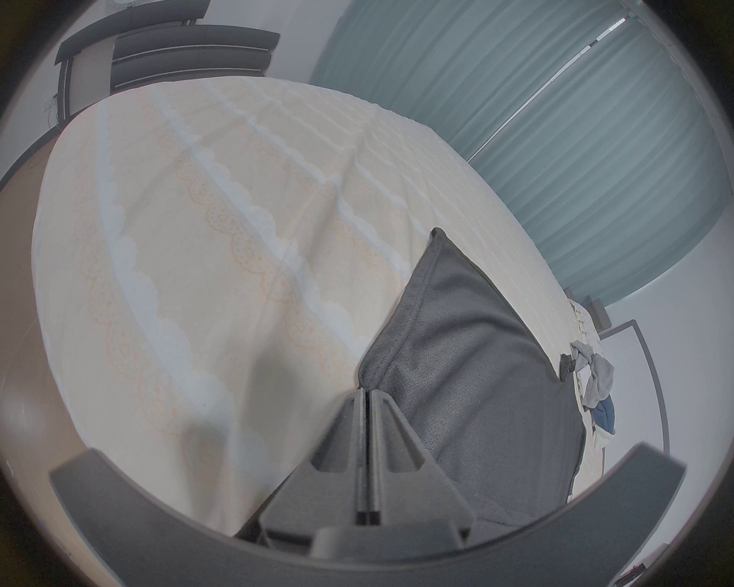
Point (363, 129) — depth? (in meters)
0.286
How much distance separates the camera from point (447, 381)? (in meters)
0.124
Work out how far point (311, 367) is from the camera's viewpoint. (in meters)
0.091
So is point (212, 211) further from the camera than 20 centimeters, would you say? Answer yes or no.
no
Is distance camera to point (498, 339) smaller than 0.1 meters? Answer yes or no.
no
